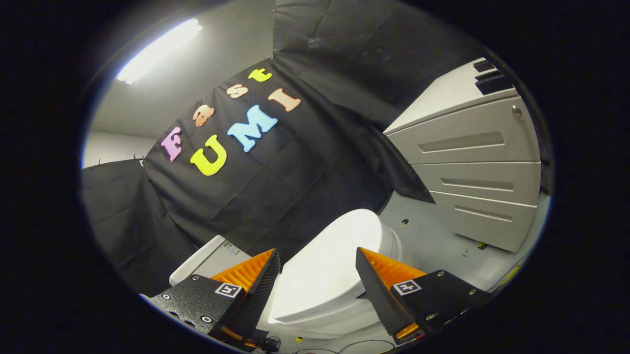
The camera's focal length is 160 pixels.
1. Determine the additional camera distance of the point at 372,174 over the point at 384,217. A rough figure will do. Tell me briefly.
The gap is 8 inches.
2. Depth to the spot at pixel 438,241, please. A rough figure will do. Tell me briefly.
The spot at pixel 438,241 sits about 18 inches away.
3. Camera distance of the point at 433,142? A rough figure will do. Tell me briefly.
Looks like 9 inches.
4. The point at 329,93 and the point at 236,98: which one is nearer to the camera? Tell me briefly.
The point at 329,93 is in front.
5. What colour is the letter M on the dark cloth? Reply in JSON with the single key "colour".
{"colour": "light blue"}
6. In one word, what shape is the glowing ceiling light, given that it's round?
Elongated
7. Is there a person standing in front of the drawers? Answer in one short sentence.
No, nobody is standing there.
